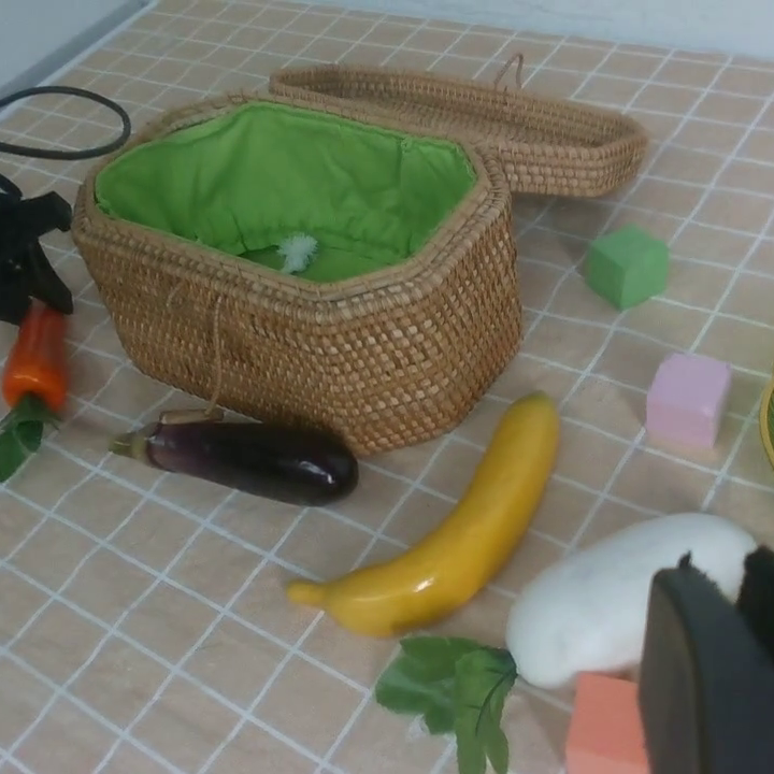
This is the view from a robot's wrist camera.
- What's the minimum gripper opening that fits around the eggplant? Give it in centimeters. Reply in plain English.
- A gripper closing on the eggplant needs an opening of about 3.9 centimeters.
- Estimate the distance from the camera to the eggplant. Give it in centimeters. Reply in plain English.
- In camera coordinates, the eggplant has a depth of 55.0 centimeters.
